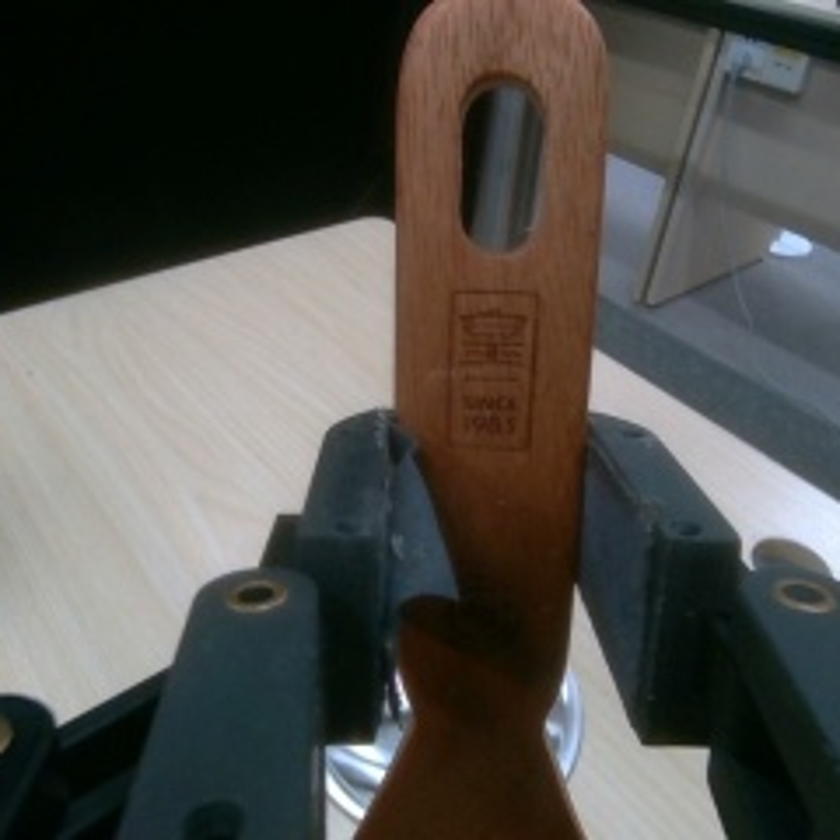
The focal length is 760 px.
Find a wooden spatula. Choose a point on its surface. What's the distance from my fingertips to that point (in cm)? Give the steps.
Where the fingertips would meet: pixel (471, 464), depth ≈ 11.2 cm
Wooden spatula: pixel (491, 306), depth ≈ 9.0 cm
Ahead = object depth − fingertip depth = 9.0 − 11.2 = -2.2 cm
Right of the fingertips ≈ 0.1 cm
Down from the fingertips ≈ -2.0 cm
Straight-line distance = √(ahead² + right² + down²) = √((-2.2)² + 0.1² + (-2.0)²) = 3.0 cm
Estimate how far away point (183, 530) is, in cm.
46.5
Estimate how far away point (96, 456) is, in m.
0.51
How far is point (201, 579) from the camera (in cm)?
43.7
